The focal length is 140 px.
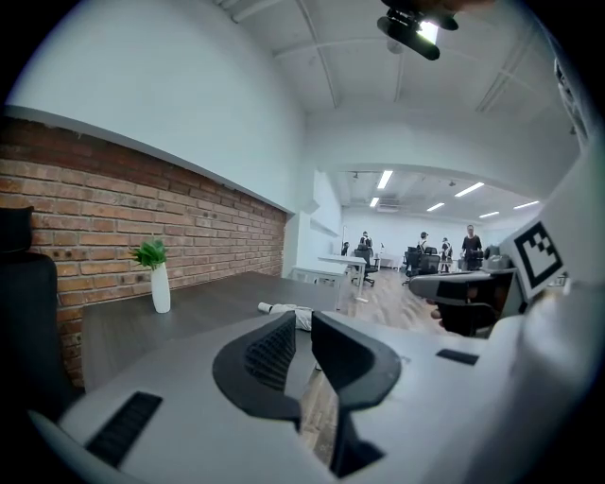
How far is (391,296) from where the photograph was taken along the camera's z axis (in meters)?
2.855

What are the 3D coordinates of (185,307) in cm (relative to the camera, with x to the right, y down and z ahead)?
(-51.2, 29.8, 49.3)

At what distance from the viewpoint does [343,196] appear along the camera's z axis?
583.0 centimetres

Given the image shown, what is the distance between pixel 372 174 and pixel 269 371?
487.1 cm

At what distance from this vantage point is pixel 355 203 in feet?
20.410

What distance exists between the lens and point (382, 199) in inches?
230.60

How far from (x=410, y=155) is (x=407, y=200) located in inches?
210.75

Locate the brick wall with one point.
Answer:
[114,228]

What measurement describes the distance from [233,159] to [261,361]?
106.4 centimetres

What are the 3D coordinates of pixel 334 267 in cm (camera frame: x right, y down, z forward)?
(44.2, 36.5, 189.6)

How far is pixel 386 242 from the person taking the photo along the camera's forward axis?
5765 millimetres

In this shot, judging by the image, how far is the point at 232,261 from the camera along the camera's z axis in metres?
1.070

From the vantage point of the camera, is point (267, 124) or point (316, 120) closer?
point (267, 124)

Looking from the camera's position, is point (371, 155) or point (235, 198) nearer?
point (235, 198)

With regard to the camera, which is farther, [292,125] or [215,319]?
[292,125]

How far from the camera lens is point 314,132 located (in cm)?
190.1

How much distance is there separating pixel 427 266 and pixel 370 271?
1595mm

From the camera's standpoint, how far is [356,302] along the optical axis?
2544 millimetres
